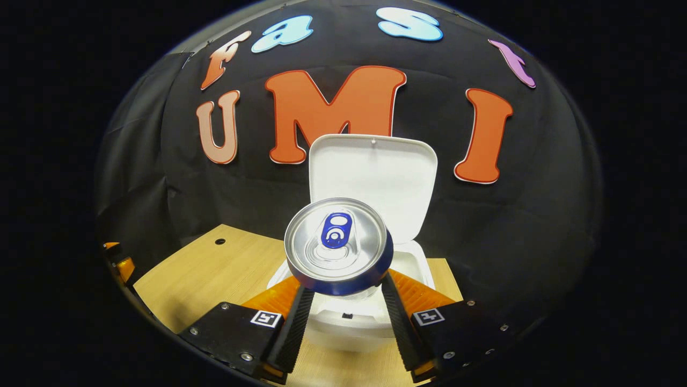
Estimate how far from the lens pixel column 474, row 190 is. 36.6 cm
The lid at column 374, row 183 is further than the can at column 337, row 246 by how much? 14.4 cm
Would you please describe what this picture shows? A gripper holds a silver and blue drink can in front of an open white box on a wooden table, with colourful letters spelling "Fast UMI" on a black cloth backdrop.
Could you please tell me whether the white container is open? Yes, the white container is open.
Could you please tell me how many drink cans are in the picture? There is one drink can.
quick check: pixel column 225, row 102 or pixel column 392, row 78 closer to cam? pixel column 392, row 78
